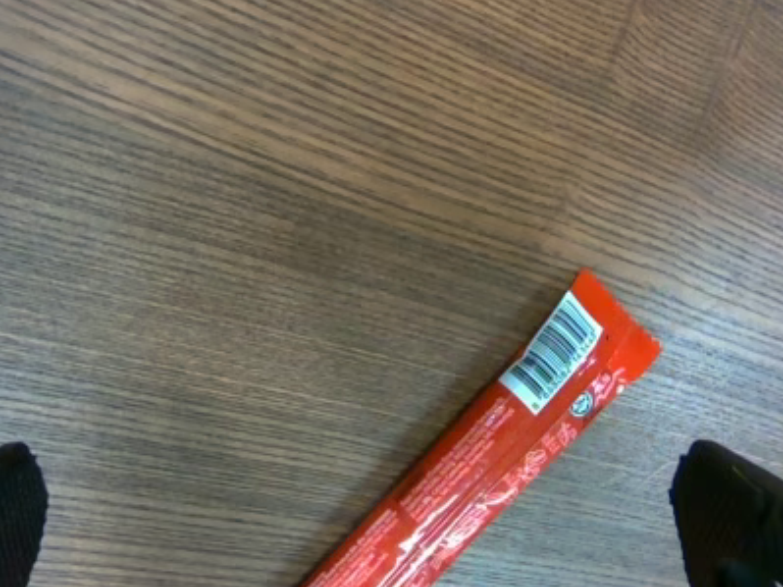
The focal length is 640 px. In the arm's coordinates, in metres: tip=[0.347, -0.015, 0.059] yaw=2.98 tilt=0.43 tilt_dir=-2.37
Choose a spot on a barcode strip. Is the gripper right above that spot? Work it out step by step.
Barcode strip: at (568, 336)
Where the gripper would land: (286, 350)
Offset right in the picture ≈ 0.077 m
Offset up in the picture ≈ 0.001 m
Picture right, in the arm's axes = (cos(yaw), sin(yaw)) = (cos(2.98), sin(2.98)) = (-0.987, 0.161)
Picture up, in the arm's axes = (-sin(yaw), cos(yaw)) = (-0.161, -0.987)
Move = offset right × picture right + offset up × picture up = 0.077 × (-0.987, 0.161) + 0.001 × (-0.161, -0.987) = (-0.076, 0.011) m
Target = tip + move = (0.347, -0.015) + (-0.076, 0.011) = (0.271, -0.004) m
Distance to move = √((-0.076)² + 0.011²) = 0.077 m
Lined up (within 0.02 m)? 0.077 ≥ 0.02, so no
